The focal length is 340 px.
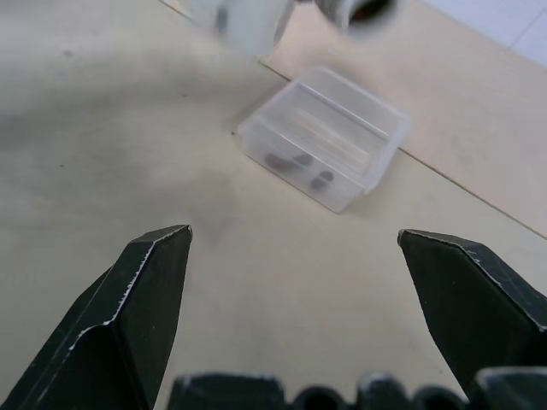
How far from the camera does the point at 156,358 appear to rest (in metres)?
0.072

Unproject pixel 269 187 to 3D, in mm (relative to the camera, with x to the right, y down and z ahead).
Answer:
(1, -12, 259)

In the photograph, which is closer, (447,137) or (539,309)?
(539,309)

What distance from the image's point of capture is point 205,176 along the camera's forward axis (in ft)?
0.813

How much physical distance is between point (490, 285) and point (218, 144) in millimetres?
228

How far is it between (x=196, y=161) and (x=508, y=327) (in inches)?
8.76

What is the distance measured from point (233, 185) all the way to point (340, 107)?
13.9cm

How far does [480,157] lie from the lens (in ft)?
1.138

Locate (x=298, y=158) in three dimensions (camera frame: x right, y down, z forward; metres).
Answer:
(0.022, -0.032, 0.248)

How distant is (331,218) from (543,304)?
0.194m

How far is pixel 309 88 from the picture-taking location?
326 millimetres

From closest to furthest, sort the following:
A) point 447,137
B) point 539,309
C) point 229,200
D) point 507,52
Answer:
1. point 539,309
2. point 229,200
3. point 447,137
4. point 507,52

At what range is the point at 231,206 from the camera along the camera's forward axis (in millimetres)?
239

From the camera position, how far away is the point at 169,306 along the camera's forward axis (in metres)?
0.082

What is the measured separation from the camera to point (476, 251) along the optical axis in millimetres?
73

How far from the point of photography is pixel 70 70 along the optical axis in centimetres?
27.4

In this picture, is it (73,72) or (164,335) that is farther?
(73,72)

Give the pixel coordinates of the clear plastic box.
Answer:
(326, 136)
